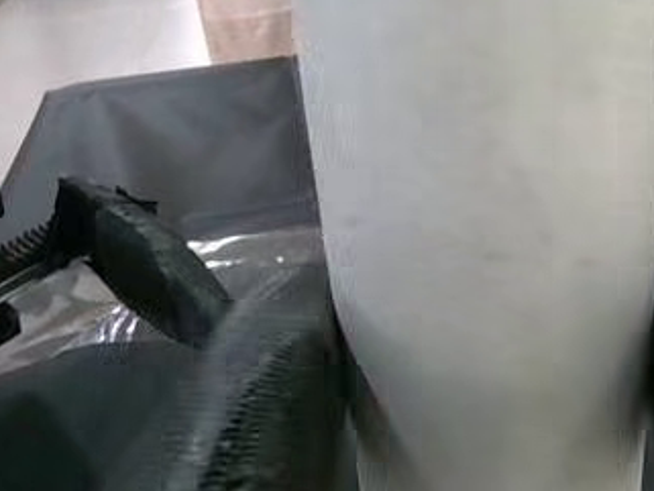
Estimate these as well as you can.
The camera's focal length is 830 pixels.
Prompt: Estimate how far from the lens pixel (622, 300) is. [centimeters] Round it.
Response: Roughly 7 cm.

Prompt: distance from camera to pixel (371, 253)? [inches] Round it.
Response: Roughly 3 in.

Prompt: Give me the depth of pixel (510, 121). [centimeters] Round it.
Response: Roughly 6 cm.

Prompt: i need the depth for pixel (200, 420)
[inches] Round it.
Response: Roughly 3 in.

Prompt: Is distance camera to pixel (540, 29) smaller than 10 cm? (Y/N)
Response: Y.

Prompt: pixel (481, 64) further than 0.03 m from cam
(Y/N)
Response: Y.

